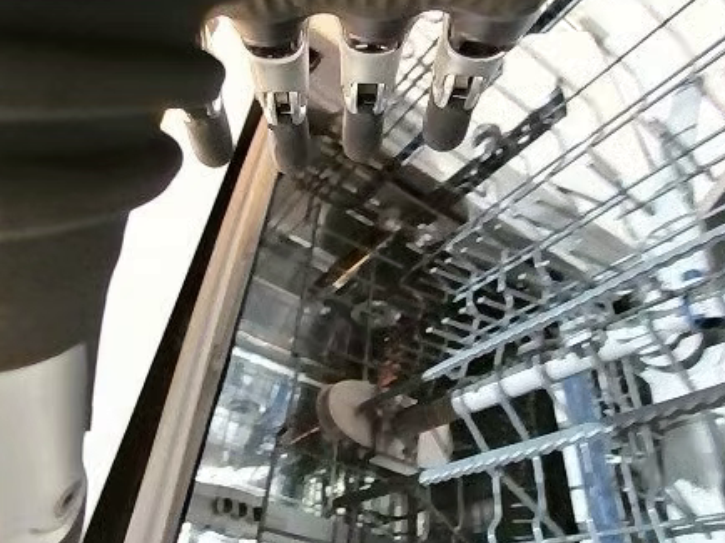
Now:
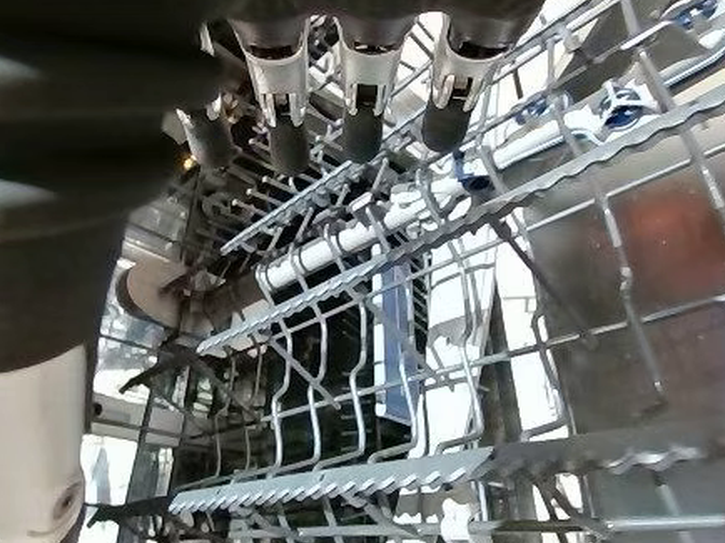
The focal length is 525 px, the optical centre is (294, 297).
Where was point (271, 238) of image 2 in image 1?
[463, 362]
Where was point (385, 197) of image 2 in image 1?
[600, 333]
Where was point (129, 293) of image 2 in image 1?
[329, 412]
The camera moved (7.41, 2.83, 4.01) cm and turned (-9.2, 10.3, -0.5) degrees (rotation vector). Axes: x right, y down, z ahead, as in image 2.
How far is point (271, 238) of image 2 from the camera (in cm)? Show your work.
Same point in image 1: (463, 362)
Lens distortion: small
Without the rotation = (463, 362) rotated by (9.2, -10.3, 0.5) degrees = (362, 277)
Disparity in x = 362 - 271 = 91 px
Pixels from centre = 362 - 294 = 68 px
Depth = (focal length × move right - pixels from centre × move ahead) / disparity = (525 × 7.41 - 68 × 4.01) / 91 = (3890.25 - 272.68) / 91 = 3617.57 / 91 = 39.8 cm
